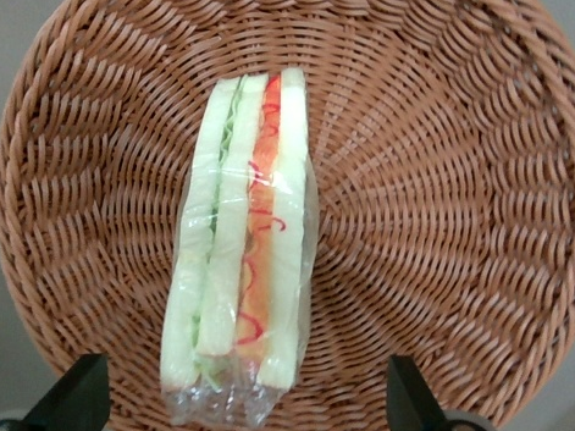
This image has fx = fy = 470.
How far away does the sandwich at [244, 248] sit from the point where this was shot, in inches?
7.2 inches.

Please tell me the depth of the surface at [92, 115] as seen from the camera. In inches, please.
9.8 inches.

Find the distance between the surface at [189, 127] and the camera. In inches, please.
10.1 inches.

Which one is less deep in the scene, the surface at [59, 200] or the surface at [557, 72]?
The surface at [557, 72].

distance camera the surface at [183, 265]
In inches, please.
7.1 inches.

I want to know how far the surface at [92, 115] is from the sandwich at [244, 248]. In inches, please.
5.0 inches.

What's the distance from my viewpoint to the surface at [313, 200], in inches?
8.5 inches.

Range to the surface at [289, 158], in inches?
8.0 inches.

